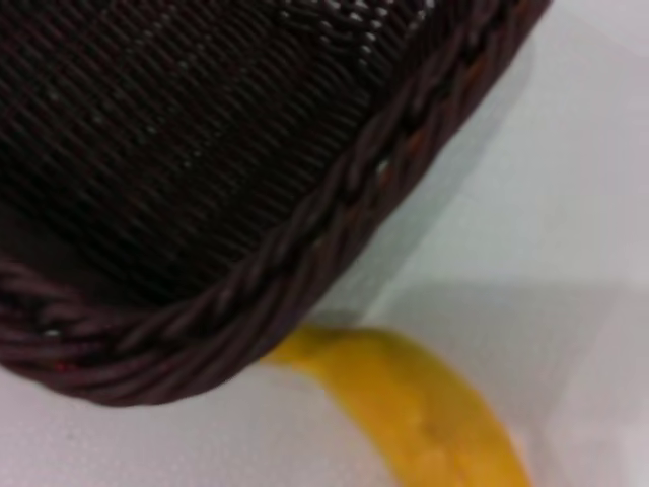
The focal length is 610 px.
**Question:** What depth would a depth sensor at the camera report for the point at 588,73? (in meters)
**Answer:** ~0.266 metres

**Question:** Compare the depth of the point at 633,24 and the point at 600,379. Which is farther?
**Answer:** the point at 633,24

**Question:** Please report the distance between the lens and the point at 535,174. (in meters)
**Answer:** ~0.244 metres

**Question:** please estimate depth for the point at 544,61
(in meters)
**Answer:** ~0.266 metres

